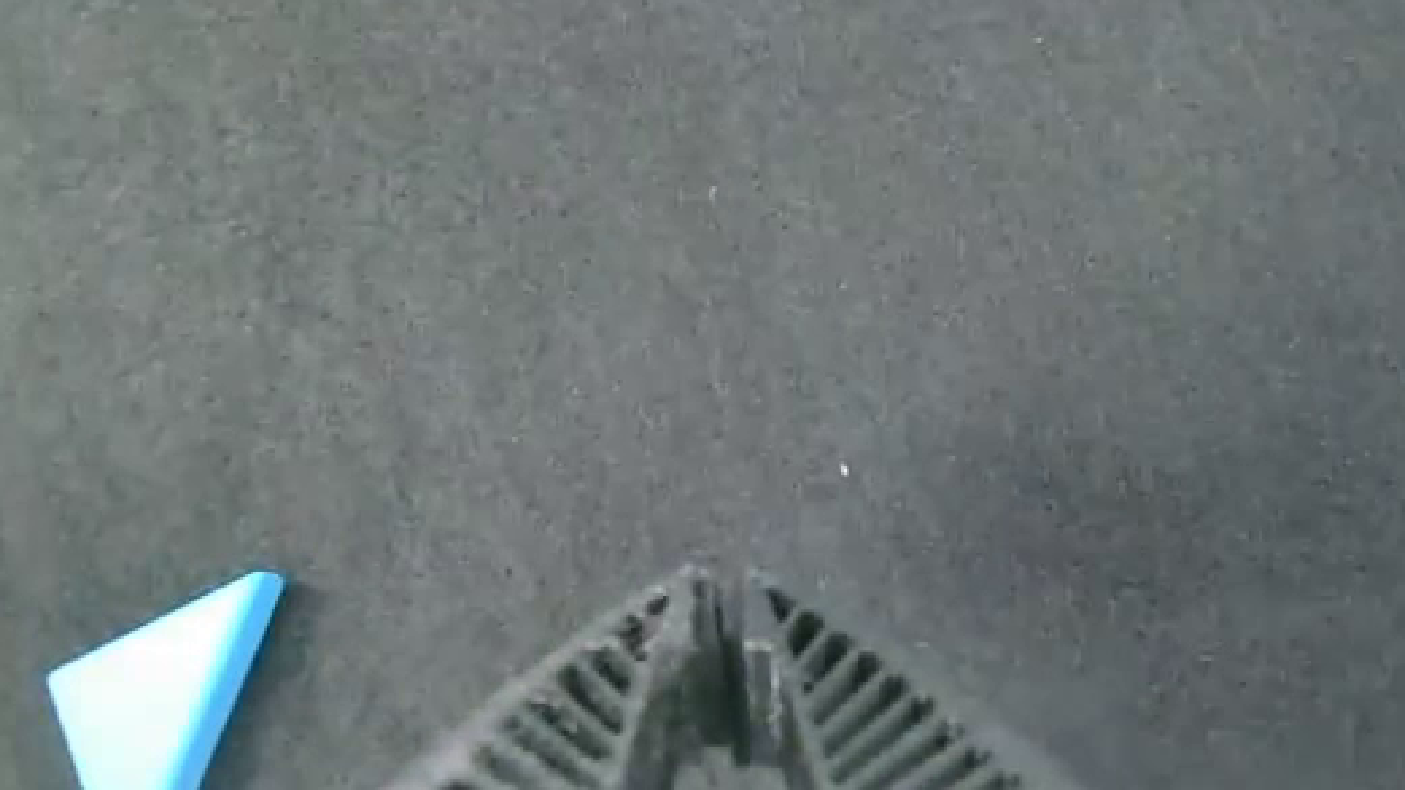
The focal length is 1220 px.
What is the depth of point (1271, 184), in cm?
18.6
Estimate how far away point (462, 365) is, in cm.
19.0
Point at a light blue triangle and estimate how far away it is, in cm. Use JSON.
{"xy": [165, 726], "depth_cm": 17.3}
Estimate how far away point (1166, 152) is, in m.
0.188
